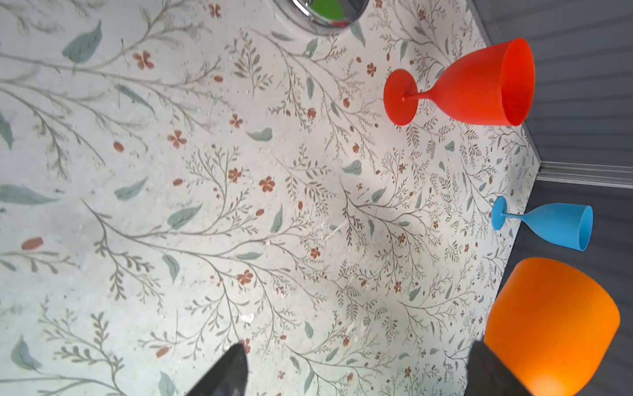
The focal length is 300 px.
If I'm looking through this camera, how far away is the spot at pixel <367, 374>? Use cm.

46.5 cm

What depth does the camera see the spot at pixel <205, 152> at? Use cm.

29.9 cm

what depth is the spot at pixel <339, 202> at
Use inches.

15.4 in

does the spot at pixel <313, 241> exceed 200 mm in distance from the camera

yes

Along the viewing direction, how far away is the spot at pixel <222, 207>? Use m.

0.314 m

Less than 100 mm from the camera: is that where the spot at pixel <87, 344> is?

no

